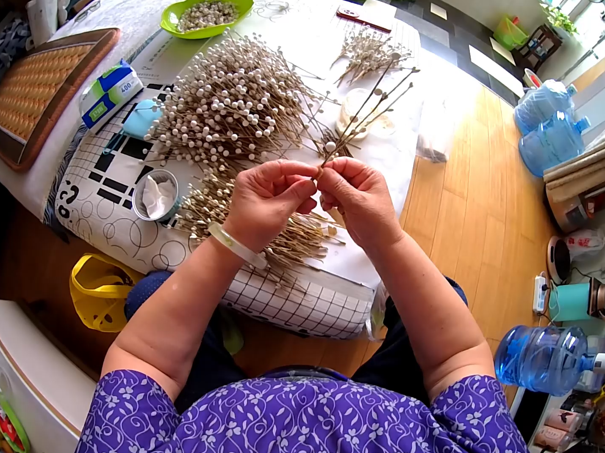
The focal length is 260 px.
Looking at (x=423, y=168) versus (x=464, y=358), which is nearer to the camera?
(x=464, y=358)

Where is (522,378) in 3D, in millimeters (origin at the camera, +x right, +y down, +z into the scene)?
(810, 570, 572)

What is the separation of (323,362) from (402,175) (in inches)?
23.42

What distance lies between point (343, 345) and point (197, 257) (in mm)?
623

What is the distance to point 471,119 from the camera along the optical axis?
3.333 feet

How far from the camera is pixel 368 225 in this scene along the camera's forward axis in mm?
270

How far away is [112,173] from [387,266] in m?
0.49

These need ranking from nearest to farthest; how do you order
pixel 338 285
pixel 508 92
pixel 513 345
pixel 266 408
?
pixel 266 408
pixel 338 285
pixel 513 345
pixel 508 92

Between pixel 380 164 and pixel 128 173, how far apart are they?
0.46 m

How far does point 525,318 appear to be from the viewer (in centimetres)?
80.1

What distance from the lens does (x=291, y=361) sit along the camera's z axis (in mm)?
714

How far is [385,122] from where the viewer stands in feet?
1.53

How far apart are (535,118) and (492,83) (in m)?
0.41

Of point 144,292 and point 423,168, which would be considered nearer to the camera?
point 144,292

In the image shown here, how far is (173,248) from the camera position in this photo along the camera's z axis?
1.201 feet

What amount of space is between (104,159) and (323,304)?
495 millimetres

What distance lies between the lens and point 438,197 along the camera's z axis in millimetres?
888

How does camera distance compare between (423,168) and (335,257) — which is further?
(423,168)

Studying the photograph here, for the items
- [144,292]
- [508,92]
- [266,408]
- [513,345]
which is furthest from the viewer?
[508,92]

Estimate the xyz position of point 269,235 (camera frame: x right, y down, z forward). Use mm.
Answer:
(-33, 9, 263)

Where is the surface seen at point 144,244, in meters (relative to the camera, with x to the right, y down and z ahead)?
(-0.259, 0.029, 0.368)

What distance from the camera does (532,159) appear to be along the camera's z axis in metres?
0.99

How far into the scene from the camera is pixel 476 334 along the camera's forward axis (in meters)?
0.25
